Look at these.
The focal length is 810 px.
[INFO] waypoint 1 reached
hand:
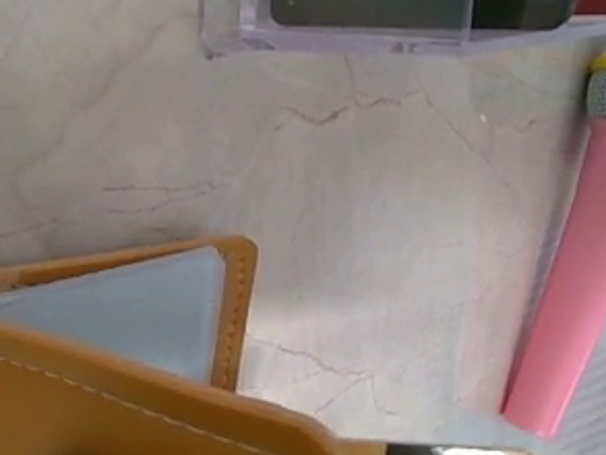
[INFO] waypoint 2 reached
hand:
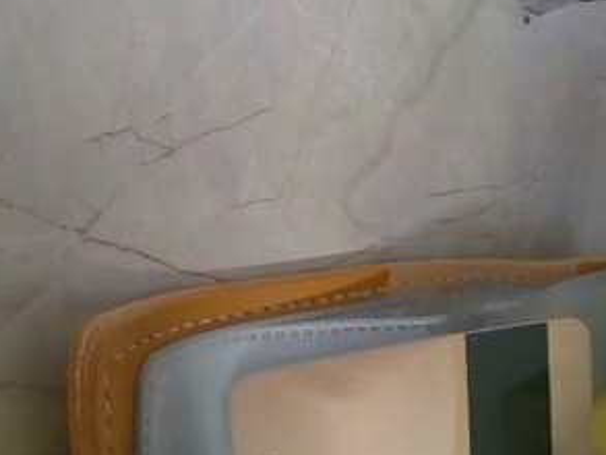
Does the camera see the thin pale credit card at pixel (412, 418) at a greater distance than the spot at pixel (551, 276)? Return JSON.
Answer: {"estimate": false}
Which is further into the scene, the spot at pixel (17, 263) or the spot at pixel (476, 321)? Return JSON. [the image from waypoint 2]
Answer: {"estimate": "spot at pixel (476, 321)"}
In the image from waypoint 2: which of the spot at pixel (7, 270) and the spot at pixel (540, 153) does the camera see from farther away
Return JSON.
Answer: {"estimate": "spot at pixel (540, 153)"}
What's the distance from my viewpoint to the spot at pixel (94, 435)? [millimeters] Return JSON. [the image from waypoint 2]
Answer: {"estimate_mm": 85}
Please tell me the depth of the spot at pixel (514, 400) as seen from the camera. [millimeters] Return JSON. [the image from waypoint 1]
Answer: {"estimate_mm": 364}
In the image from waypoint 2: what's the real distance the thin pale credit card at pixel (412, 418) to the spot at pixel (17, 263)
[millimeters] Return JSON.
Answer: {"estimate_mm": 62}
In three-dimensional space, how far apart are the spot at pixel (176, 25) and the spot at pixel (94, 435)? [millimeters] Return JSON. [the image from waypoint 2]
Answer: {"estimate_mm": 46}
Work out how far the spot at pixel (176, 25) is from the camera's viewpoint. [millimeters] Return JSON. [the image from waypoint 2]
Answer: {"estimate_mm": 90}
